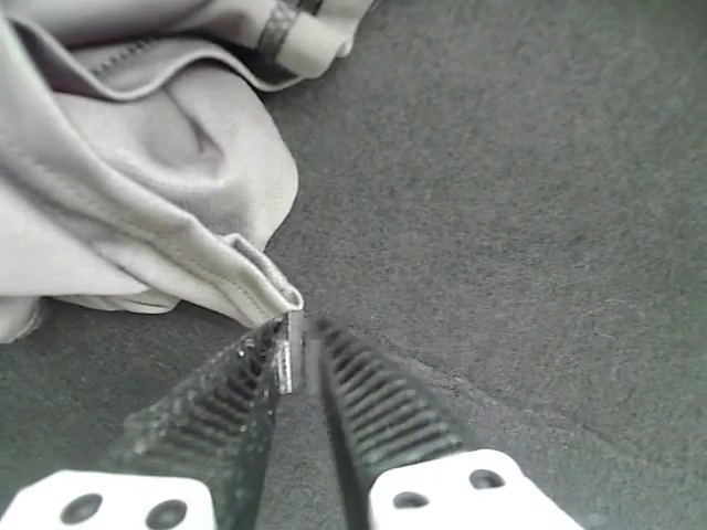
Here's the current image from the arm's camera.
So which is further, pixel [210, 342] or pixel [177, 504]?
I think pixel [210, 342].
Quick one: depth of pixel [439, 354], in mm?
Looks like 179 millimeters.
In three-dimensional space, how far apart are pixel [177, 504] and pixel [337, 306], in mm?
The distance is about 109 millimeters.
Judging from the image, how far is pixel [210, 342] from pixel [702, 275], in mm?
Roughly 168 millimeters.
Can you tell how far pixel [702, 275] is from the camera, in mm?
172 millimeters.
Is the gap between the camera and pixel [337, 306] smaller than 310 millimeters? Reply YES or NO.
YES
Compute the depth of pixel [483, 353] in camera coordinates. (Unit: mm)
Somewhere near 179 millimeters.
